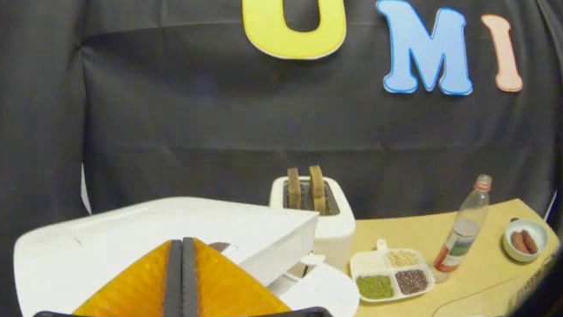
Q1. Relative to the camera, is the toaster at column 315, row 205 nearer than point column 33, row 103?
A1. Yes.

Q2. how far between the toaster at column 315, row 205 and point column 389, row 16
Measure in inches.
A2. Roughly 27.7 inches.

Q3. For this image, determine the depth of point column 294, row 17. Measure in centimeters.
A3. Roughly 73.5 centimeters.

